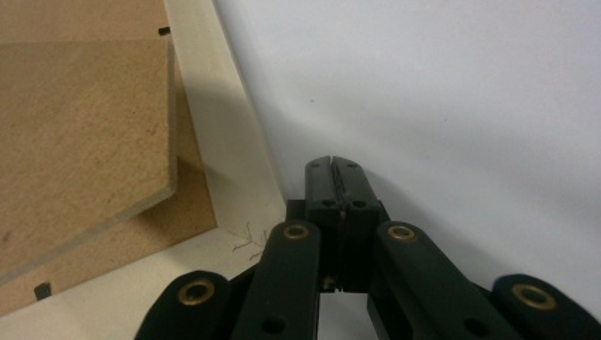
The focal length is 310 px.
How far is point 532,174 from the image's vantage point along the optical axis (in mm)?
105

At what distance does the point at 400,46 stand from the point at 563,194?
0.086 metres

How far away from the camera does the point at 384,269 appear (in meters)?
0.068

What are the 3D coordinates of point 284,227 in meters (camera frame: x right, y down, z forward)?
(-0.004, 0.014, 0.075)

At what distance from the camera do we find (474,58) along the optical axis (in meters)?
0.128

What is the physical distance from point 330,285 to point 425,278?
32 millimetres

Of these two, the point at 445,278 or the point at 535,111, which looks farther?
the point at 535,111

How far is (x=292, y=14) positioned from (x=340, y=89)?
56 millimetres

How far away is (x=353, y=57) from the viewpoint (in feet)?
0.469

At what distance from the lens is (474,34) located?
0.437 feet

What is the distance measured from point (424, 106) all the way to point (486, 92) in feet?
0.079

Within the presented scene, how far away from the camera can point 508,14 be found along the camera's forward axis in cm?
13.4

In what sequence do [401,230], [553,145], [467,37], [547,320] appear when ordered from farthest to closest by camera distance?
[467,37], [553,145], [401,230], [547,320]

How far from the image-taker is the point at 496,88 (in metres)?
0.121

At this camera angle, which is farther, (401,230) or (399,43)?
(399,43)

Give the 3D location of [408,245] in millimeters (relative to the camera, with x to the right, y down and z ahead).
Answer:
(24, 17, 68)

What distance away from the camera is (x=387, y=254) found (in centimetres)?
6.7

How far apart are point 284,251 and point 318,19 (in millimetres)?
131

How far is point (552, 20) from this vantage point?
0.129 metres

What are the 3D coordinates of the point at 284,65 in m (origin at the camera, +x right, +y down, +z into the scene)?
(-0.008, -0.051, 0.151)

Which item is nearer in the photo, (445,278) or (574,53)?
(445,278)

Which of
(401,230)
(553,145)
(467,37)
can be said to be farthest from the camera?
(467,37)

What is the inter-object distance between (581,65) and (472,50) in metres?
0.039
